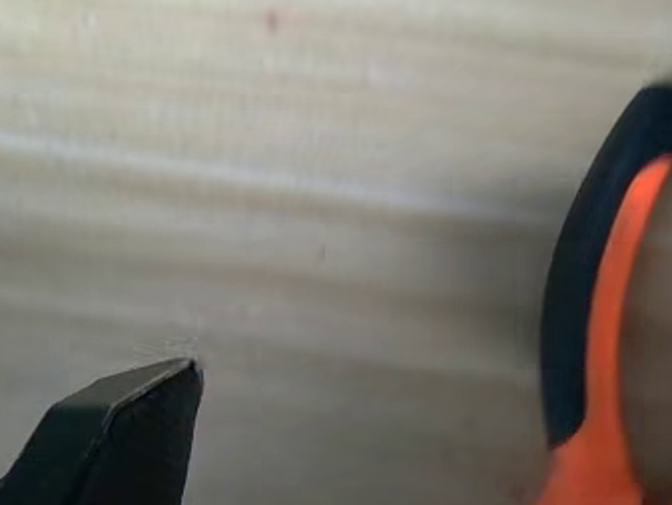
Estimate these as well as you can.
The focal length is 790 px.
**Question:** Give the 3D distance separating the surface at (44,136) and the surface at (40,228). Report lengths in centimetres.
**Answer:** 2.0

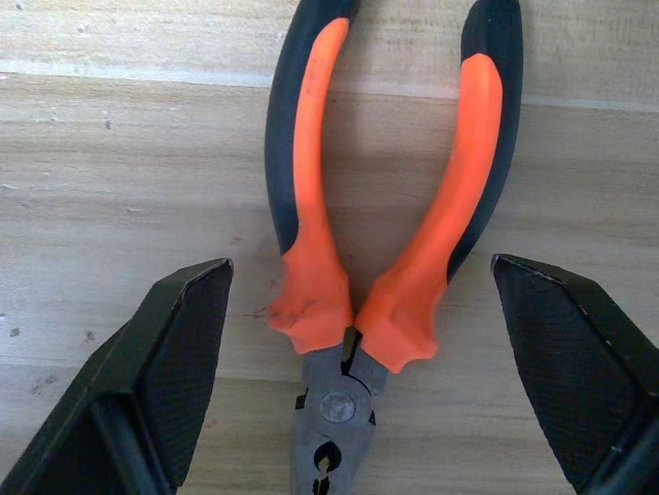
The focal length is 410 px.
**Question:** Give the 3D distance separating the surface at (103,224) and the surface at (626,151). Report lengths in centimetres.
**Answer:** 14.5

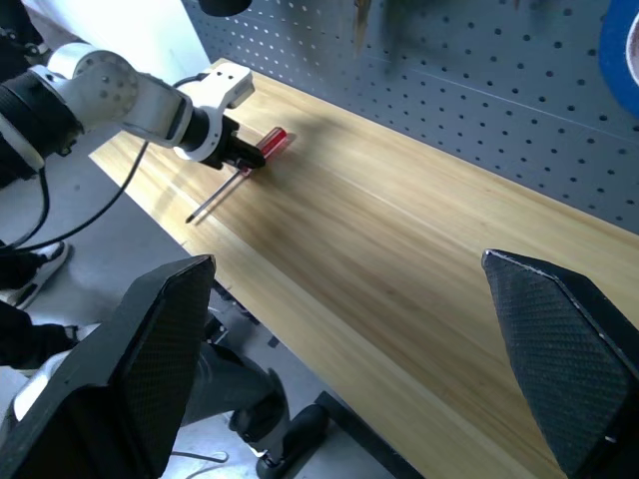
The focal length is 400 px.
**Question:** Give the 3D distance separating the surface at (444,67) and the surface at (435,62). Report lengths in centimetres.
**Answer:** 1.0

